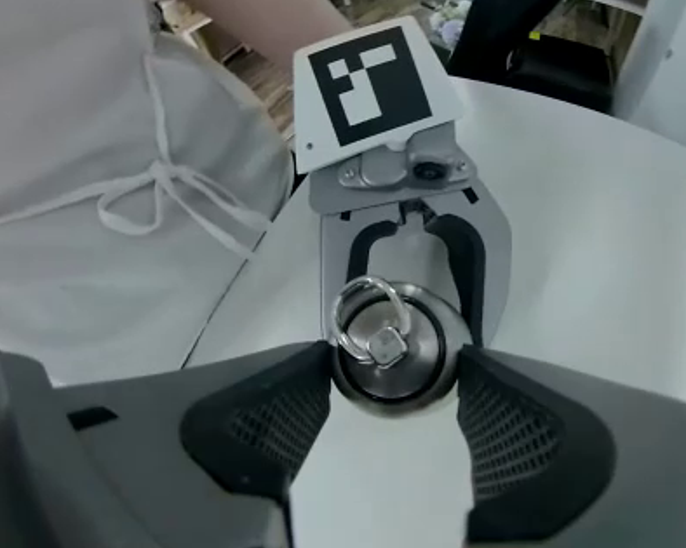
- Would you say pixel (523, 394) lies more than 2.5 centimeters from where the camera is? Yes or no?
= Yes
- Would you say pixel (244, 150) lies more than 20 centimeters from where the camera is? Yes or no?
= Yes
- Would you say pixel (606, 129) lies more than 47 centimeters from where the camera is? Yes or no?
= No
- Would you say pixel (423, 357) lies more than 4.6 centimeters from where the camera is? Yes or no?
= Yes
- Would you say pixel (340, 427) lies more than 40 centimeters from where the camera is? Yes or no?
= No
